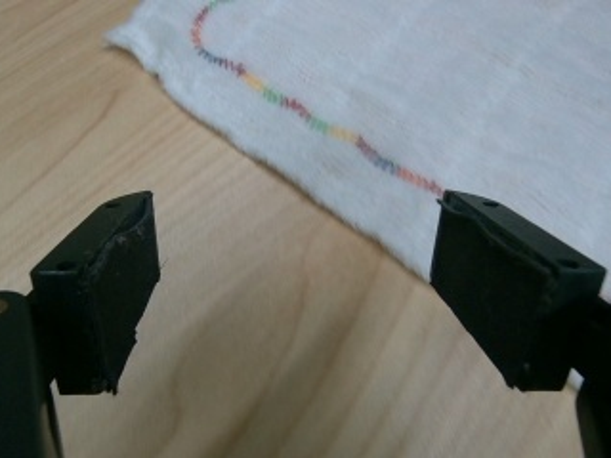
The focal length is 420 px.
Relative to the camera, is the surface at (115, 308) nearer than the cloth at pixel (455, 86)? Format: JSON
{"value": true}

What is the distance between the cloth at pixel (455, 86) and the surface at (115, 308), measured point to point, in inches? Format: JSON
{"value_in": 6.2}

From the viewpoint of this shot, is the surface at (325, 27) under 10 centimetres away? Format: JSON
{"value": false}

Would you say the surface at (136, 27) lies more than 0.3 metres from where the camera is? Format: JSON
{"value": false}

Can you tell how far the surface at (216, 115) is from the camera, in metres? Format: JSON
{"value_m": 0.156}

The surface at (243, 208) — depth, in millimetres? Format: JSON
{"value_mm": 140}

